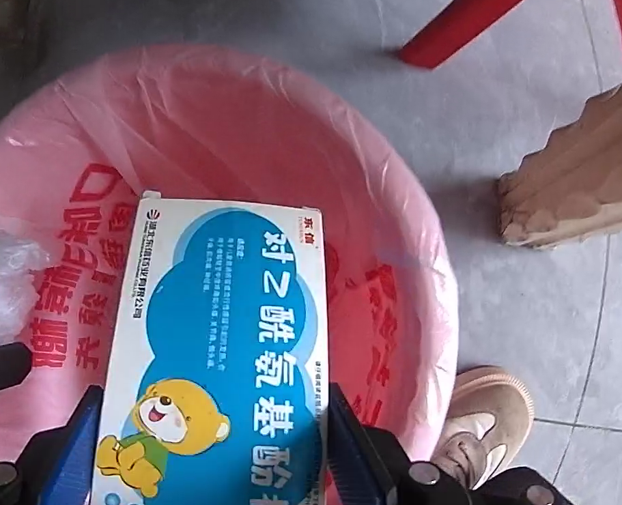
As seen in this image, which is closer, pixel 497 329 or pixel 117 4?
pixel 497 329

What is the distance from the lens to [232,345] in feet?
0.352

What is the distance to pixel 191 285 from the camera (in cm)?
11.3

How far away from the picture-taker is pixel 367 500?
0.075 meters

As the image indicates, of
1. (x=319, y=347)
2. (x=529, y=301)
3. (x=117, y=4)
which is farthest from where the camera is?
(x=117, y=4)

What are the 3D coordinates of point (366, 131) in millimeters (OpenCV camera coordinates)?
(21, -43, 145)

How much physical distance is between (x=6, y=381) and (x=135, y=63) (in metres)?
0.141

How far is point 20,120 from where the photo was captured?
0.162 m

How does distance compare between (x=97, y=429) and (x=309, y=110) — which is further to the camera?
(x=309, y=110)

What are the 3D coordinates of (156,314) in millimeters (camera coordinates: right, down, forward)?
(-42, 17, 107)

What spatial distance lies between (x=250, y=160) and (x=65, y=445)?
182 millimetres

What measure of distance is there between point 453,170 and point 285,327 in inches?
13.96

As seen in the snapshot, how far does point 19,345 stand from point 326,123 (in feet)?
0.467

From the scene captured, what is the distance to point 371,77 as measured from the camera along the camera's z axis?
1.418ft

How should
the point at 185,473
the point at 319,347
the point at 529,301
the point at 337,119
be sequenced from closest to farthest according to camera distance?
1. the point at 185,473
2. the point at 319,347
3. the point at 337,119
4. the point at 529,301

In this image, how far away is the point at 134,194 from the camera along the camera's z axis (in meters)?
0.261

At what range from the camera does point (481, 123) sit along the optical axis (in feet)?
1.365

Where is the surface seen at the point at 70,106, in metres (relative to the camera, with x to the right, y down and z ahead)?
(-0.110, -0.074, 0.168)

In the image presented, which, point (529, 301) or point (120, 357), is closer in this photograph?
point (120, 357)

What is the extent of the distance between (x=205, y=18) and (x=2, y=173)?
38.6 centimetres

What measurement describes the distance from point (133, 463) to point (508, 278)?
398 millimetres

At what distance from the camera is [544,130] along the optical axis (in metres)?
0.409

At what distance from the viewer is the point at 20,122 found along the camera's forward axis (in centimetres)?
16.2
